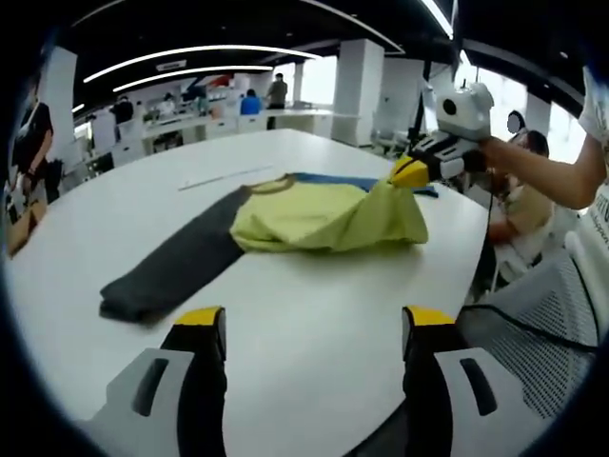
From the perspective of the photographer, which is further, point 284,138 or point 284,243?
point 284,138

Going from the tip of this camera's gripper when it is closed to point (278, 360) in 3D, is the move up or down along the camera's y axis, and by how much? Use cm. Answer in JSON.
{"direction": "down", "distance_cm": 7.7}

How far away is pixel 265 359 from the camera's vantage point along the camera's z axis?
15.7 centimetres

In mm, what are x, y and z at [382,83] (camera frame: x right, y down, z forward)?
(1728, -3547, 3943)

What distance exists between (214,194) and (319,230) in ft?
0.923

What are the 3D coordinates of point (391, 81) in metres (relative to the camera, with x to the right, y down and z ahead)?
(1.923, -3.515, 3.761)

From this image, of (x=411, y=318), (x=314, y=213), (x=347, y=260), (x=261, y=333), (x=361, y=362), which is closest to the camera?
(x=411, y=318)

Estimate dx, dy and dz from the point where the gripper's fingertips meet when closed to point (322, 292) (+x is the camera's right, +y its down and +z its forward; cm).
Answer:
(1.3, 3.0, 10.7)

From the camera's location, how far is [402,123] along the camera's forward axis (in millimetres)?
3980

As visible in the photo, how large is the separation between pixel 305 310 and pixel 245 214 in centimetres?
21.3

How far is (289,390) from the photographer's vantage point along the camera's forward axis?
133 mm

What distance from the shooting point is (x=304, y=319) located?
0.655 feet

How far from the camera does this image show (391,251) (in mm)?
299

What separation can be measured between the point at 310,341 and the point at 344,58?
16.851 feet

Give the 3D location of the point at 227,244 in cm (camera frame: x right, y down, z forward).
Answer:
(-12.8, 2.9, 28.3)

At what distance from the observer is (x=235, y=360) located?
15.1cm

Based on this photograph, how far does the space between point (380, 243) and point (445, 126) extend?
21.1 cm

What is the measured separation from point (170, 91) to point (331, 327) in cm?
690.9

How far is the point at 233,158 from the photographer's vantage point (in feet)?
2.052

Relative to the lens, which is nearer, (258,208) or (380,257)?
(380,257)

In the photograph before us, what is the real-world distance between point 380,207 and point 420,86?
2.498 ft

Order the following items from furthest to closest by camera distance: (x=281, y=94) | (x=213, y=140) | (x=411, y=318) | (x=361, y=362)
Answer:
(x=281, y=94) > (x=213, y=140) > (x=361, y=362) > (x=411, y=318)

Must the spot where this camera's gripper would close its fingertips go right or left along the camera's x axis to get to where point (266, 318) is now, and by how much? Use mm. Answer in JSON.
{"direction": "left", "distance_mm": 47}

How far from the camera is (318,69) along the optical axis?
4.562 m

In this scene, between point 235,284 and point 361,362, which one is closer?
point 361,362

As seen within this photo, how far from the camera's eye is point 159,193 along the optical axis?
1.335ft

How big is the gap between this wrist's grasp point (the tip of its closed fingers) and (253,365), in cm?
10.0
